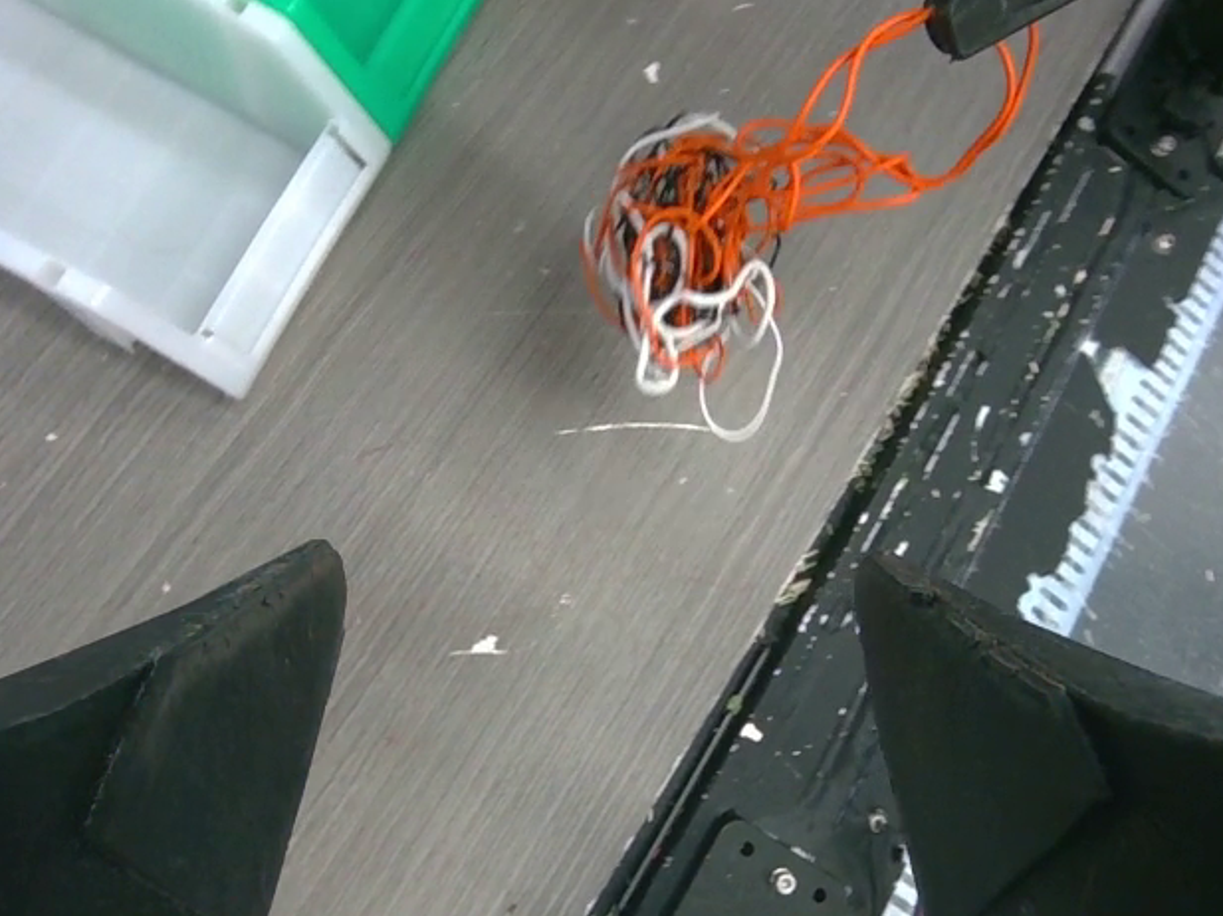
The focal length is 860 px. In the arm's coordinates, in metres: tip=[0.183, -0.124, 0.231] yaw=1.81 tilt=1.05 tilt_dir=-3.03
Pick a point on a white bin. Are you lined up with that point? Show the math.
White bin: at (106, 123)
Spot straight below the gripper: (489, 580)
Offset right in the image: about -0.162 m
Offset up in the image: about 0.185 m
Image right, in the arm's axes = (cos(yaw), sin(yaw)) = (cos(1.81), sin(1.81)) = (-0.237, 0.972)
Image up, in the arm's axes = (-sin(yaw), cos(yaw)) = (-0.972, -0.237)
Move = offset right * image right + offset up * image up = -0.162 * (-0.237, 0.972) + 0.185 * (-0.972, -0.237) = (-0.141, -0.201) m
Target = tip + move = (0.183, -0.124) + (-0.141, -0.201) = (0.042, -0.325) m
Length of the move = sqrt((-0.141)^2 + (-0.201)^2) = 0.246 m
Lined up (within 0.02 m)? 0.246 >= 0.02, so no
